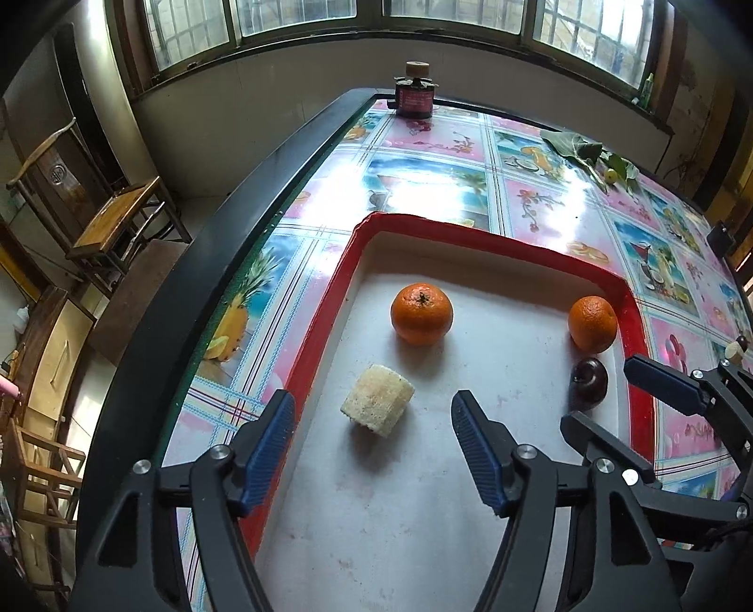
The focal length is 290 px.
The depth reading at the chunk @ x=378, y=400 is 12.5 cm.
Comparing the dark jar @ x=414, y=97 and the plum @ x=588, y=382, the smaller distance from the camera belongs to the plum.
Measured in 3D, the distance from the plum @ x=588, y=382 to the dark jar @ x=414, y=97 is 41.3 cm.
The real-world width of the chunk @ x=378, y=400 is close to 2.6 cm.
